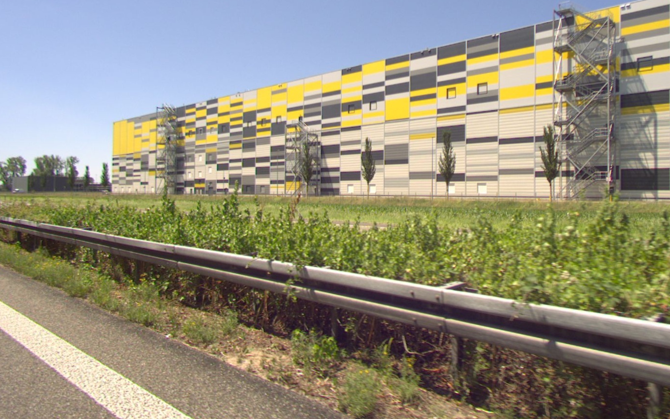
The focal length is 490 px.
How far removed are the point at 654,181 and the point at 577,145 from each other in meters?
11.8

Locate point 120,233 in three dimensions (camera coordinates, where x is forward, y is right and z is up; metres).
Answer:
(7.75, -3.24, -0.34)

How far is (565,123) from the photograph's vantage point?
231 ft

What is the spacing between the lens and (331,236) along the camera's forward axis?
679 cm

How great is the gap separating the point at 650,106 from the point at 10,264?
247ft

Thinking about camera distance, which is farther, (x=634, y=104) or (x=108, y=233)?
(x=634, y=104)

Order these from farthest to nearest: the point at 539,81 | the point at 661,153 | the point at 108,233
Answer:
the point at 539,81 → the point at 661,153 → the point at 108,233

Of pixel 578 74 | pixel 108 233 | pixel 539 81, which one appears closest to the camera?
pixel 108 233

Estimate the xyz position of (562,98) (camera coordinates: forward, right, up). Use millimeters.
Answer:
(72851, 35770, 16802)

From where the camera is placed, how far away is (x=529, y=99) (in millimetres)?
76561

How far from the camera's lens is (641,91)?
2546 inches

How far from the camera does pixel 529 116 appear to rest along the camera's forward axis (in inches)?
3016

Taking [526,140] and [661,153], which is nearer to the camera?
[661,153]

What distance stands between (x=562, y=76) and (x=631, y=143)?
48.1ft

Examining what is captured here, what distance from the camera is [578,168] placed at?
67722 millimetres

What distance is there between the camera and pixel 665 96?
6271cm

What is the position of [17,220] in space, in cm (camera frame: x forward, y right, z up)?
(1217, -746, -22)

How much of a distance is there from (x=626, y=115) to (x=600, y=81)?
6323 mm

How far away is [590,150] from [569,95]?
29.7ft

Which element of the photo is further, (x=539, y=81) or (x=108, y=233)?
(x=539, y=81)

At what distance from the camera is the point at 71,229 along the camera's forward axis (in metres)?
8.97

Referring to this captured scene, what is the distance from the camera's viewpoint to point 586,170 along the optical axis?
69.7 m

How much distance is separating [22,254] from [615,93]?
2966 inches
